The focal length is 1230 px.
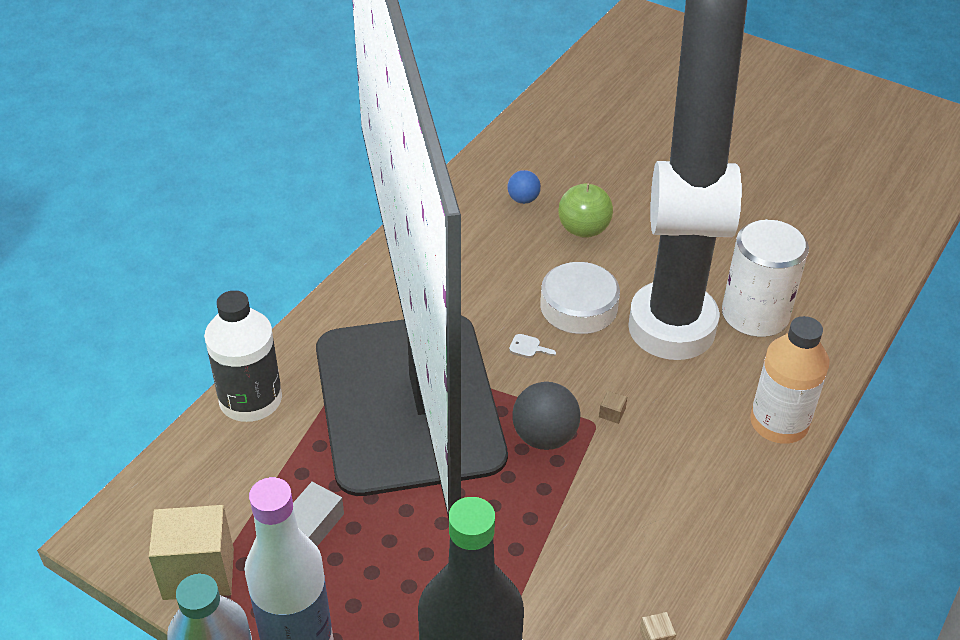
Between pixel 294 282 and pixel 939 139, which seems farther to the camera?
pixel 294 282

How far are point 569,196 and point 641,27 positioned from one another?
0.459m

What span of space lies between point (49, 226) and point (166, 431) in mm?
1675

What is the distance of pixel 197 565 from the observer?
3.470ft

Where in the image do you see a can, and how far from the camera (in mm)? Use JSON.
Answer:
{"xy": [579, 297], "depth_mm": 1316}

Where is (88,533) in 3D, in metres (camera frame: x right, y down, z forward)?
(-0.364, 0.198, 1.141)

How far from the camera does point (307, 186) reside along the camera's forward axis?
2845 mm

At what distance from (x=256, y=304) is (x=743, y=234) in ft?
4.906

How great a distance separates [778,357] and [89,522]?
66.7 cm

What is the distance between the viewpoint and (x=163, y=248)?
105.98 inches

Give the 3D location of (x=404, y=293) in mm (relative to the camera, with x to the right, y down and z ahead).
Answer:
(-67, -23, 1082)

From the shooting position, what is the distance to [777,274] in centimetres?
125.5

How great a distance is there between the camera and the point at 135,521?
115.1cm

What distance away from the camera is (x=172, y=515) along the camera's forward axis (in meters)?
1.071

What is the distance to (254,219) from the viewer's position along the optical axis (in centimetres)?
276.2

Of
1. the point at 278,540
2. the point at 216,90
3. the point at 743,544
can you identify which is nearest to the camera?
the point at 278,540

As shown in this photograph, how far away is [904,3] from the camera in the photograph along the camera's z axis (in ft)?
11.255

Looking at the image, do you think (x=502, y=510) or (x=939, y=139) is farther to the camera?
(x=939, y=139)
